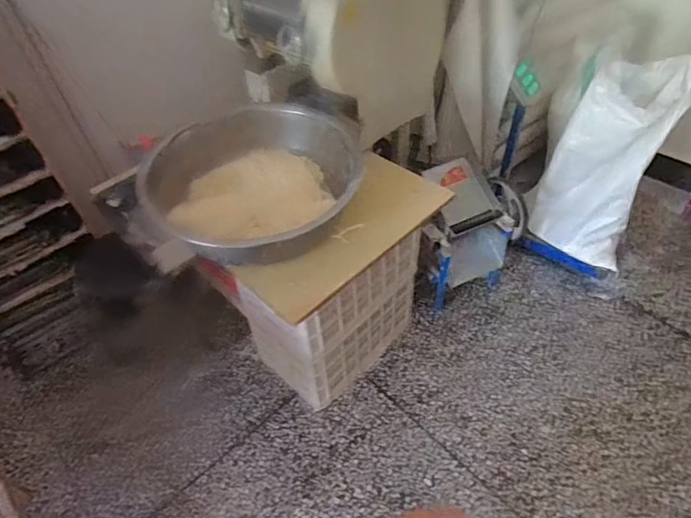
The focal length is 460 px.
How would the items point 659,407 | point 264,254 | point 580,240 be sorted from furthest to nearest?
point 580,240 > point 659,407 > point 264,254

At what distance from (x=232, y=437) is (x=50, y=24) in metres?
1.430

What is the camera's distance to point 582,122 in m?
1.403

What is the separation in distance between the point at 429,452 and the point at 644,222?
1.406m

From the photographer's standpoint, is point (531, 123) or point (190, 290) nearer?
point (190, 290)

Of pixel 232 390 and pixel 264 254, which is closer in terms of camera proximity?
pixel 264 254

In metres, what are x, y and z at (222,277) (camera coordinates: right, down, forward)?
(-0.465, 0.071, 1.692)

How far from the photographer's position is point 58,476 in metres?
1.318

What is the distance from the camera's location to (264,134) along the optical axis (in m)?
1.332

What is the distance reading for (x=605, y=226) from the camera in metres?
1.631

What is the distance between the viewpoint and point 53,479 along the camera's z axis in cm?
130.8

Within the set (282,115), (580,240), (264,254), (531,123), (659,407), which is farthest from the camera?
(531,123)

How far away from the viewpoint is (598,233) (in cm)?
165.8

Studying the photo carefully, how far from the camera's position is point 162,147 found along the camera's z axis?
1112 mm

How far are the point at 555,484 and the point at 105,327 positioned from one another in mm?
1553

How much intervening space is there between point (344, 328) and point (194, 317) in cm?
70.4

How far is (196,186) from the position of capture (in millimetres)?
1191

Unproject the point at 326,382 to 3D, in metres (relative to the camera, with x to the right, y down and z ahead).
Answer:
(-0.062, 0.380, 1.400)

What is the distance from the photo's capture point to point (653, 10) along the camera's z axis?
5.347 ft

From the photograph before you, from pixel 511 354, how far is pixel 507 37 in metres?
1.062

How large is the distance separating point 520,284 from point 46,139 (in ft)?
5.916

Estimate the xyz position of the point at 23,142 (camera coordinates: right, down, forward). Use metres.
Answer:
(-0.946, -0.341, 1.293)
